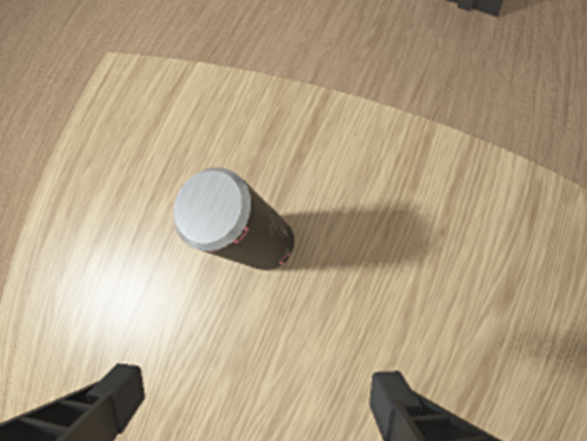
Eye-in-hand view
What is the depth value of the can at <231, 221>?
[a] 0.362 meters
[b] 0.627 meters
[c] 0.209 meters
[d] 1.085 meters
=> c
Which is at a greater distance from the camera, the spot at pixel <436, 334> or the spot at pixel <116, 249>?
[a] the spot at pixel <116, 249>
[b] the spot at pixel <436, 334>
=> a
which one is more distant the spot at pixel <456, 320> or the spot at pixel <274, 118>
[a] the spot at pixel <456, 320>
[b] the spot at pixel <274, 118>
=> b
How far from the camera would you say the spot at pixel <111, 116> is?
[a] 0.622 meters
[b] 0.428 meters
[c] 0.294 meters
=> b
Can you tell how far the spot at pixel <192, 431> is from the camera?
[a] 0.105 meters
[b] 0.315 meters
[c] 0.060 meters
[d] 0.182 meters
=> b
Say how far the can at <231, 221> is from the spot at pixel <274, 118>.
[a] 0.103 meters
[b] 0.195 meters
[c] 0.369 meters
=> b
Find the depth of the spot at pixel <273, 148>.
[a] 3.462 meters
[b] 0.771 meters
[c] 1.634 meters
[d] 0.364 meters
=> d
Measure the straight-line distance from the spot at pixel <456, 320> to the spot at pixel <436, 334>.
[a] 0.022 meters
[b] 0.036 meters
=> a
